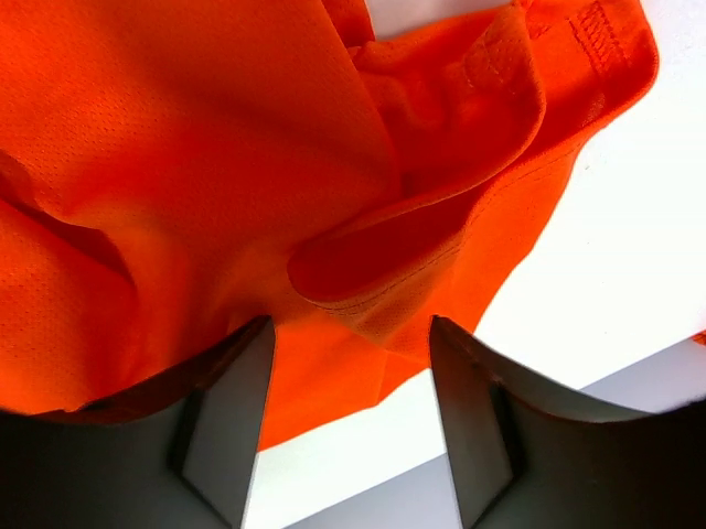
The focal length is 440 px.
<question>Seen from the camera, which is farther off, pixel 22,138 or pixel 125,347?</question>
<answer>Pixel 125,347</answer>
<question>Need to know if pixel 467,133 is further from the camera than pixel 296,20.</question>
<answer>Yes</answer>
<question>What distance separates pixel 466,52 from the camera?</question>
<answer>11.5 centimetres</answer>
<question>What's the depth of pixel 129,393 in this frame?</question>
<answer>8.0 centimetres</answer>
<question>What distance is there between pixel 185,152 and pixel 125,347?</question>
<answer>6.4 centimetres</answer>
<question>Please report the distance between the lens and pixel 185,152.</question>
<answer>10.5 centimetres</answer>
